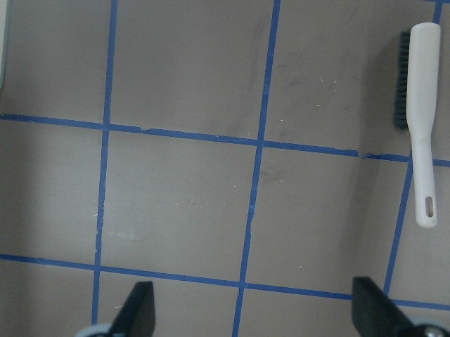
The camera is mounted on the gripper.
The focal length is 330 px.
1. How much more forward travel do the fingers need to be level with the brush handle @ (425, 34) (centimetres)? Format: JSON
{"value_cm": 29.3}
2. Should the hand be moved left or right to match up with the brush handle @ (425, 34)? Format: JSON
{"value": "right"}
